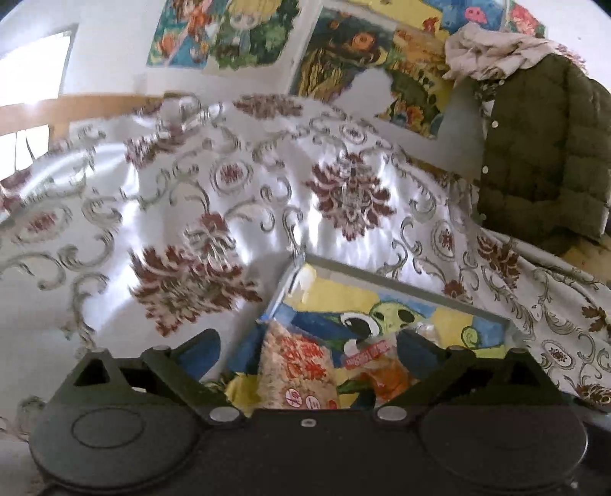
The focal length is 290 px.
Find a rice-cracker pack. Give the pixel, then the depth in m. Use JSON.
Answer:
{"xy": [296, 368], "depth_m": 0.217}

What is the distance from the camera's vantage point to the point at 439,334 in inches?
13.93

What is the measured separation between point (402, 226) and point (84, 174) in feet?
1.69

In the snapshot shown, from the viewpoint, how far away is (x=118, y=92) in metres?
0.76

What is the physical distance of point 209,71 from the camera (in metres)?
0.77

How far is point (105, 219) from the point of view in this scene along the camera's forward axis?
27.4 centimetres

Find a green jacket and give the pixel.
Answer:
(546,152)

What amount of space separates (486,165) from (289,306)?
2.314ft

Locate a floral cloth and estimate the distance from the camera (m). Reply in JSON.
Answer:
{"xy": [228, 183], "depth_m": 0.395}

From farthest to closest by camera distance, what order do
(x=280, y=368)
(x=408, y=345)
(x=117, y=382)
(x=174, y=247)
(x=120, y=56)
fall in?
(x=120, y=56) → (x=174, y=247) → (x=280, y=368) → (x=408, y=345) → (x=117, y=382)

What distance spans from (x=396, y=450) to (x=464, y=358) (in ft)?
0.17

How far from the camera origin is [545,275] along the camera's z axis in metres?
0.44

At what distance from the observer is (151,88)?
2.542 ft

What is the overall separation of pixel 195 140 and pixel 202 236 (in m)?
0.22

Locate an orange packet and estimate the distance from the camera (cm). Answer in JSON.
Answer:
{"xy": [386, 377], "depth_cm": 23.8}

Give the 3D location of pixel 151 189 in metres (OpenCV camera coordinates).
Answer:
(-0.237, -0.112, 0.374)

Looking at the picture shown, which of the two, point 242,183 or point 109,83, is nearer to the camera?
point 242,183

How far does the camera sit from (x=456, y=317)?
0.38m

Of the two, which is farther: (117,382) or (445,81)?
(445,81)

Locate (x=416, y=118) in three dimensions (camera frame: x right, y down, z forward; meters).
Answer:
(0.375, -0.504, 0.853)

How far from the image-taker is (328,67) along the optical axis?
77.7 centimetres
